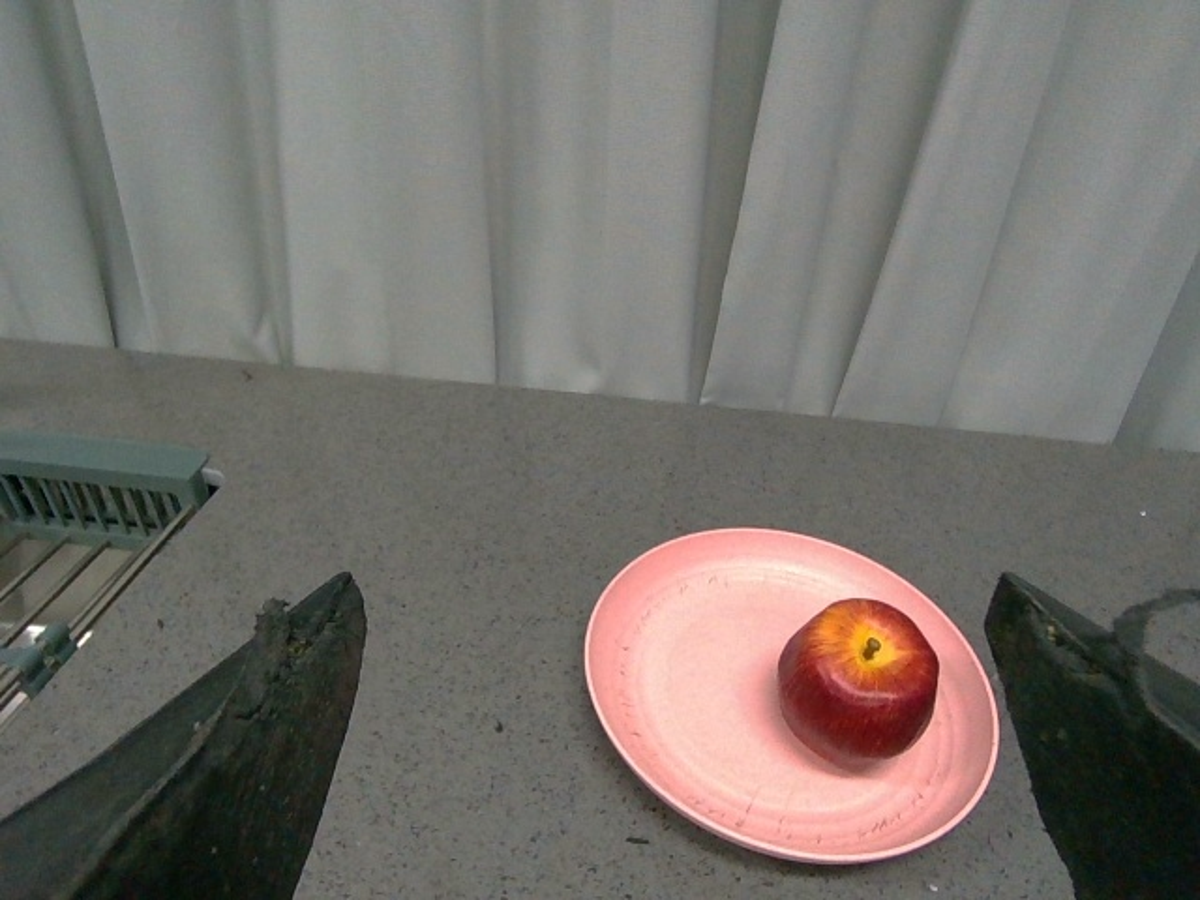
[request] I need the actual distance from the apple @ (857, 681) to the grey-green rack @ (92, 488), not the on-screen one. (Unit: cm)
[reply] About 60.9 centimetres
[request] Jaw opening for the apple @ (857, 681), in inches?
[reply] About 3.2 inches
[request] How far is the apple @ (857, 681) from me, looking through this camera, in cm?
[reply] About 36.0 centimetres
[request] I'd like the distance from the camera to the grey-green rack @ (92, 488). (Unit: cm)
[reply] About 61.7 centimetres
